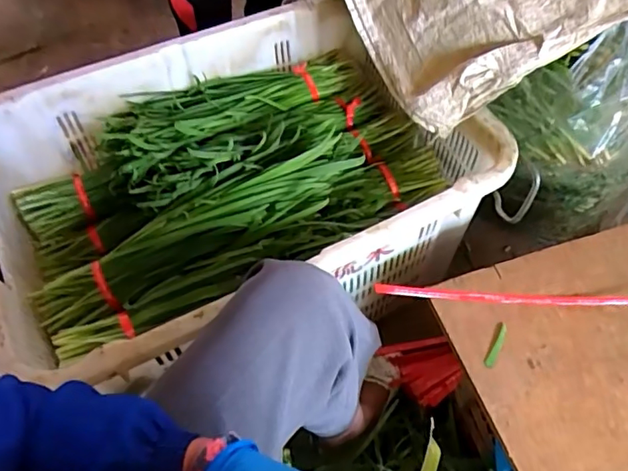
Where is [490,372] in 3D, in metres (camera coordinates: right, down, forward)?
(0.200, 0.155, 0.589)

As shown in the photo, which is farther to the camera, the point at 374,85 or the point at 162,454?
the point at 374,85

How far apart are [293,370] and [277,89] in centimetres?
56.7

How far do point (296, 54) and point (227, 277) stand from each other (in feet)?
1.510

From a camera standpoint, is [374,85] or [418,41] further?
[374,85]

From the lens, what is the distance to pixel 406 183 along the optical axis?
84.0 cm

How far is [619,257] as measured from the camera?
67.3 cm

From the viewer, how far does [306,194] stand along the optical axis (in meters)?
0.720

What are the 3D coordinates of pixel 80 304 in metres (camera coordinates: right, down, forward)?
(-0.304, 0.090, 0.700)

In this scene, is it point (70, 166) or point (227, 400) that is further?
point (70, 166)

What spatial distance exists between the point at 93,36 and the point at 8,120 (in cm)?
80.1

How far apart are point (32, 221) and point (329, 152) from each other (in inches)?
18.23

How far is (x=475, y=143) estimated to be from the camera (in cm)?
74.6

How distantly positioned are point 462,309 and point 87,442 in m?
0.453

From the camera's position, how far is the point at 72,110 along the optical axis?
32.01 inches

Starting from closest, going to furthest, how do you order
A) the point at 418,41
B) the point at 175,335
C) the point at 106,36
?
1. the point at 175,335
2. the point at 418,41
3. the point at 106,36

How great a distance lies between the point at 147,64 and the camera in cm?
82.0

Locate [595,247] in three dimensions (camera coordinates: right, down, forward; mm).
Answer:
(368, 16, 681)

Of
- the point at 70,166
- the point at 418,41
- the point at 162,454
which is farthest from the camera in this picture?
the point at 70,166

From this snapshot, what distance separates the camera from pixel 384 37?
78.3cm

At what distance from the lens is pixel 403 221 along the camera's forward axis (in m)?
0.643

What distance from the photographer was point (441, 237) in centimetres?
79.7

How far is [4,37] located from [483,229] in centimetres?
133.0
